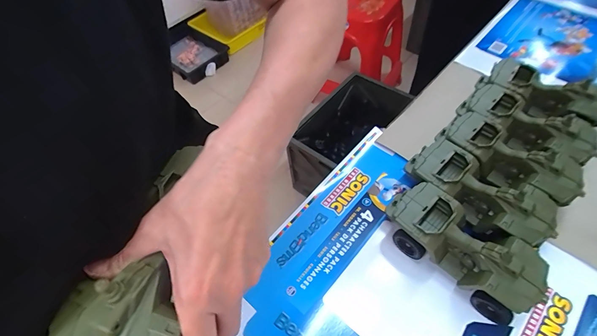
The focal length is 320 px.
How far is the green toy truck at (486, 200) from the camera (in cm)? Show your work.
Endpoints: (411, 158), (555, 235)
Real size ≈ 22.7 cm
Size in the image = √((555 − 411)² + (235 − 158)²) = 163 px
Depth = focal length × real size ÷ size in the image = 320 × 22.7 ÷ 163 = 44.6 cm
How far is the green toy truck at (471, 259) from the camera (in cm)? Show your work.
Endpoints: (399, 193), (539, 303)
Real size ≈ 22.6 cm
Size in the image = √((539 − 399)² + (303 − 193)²) = 178 px
Depth = focal length × real size ÷ size in the image = 320 × 22.6 ÷ 178 = 40.6 cm
